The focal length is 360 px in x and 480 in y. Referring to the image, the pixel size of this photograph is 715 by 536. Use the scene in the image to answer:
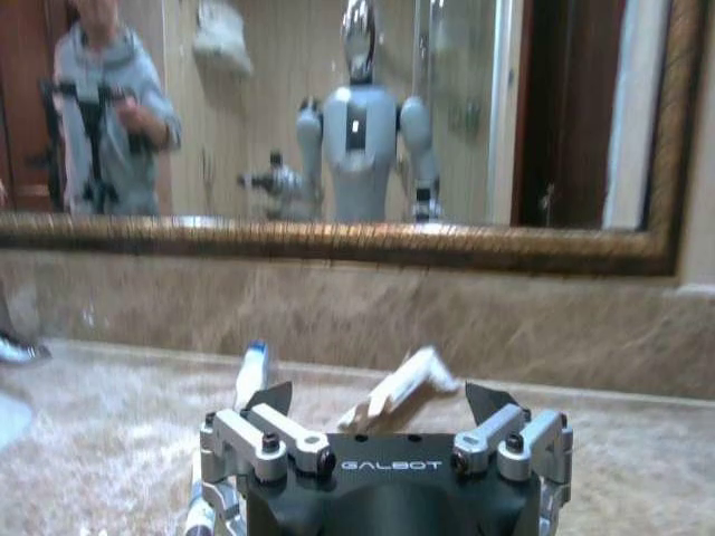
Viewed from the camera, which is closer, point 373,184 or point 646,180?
point 646,180

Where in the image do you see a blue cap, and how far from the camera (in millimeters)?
(258, 346), 554 millimeters

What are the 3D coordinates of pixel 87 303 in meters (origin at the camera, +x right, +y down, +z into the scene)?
(-0.483, 0.036, 0.642)

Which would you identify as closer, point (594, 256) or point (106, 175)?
point (594, 256)

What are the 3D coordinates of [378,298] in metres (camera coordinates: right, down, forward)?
(0.029, 0.026, 0.563)

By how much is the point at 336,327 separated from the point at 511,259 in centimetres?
27.2

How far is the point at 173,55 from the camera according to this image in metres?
1.896

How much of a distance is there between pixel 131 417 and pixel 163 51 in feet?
5.959

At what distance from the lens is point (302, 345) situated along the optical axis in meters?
0.591

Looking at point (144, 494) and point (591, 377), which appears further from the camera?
point (591, 377)

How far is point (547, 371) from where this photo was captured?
20.97 inches

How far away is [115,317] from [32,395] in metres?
0.150

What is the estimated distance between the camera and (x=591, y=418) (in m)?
0.469

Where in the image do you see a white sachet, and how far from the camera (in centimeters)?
(402,384), 44.7 centimeters

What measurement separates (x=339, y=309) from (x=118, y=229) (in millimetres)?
380

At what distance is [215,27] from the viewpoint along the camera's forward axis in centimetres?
207.5

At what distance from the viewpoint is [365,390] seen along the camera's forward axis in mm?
530

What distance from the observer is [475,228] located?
0.512m

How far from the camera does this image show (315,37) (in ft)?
8.158
